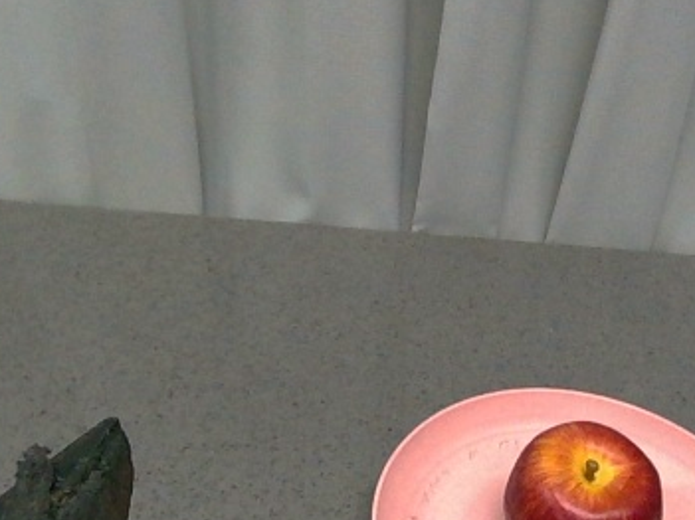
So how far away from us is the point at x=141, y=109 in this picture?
72.4cm

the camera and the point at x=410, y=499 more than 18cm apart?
yes

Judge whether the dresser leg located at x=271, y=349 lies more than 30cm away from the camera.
not in view

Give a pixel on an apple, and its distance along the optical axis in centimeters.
x=581, y=505, 37.1cm

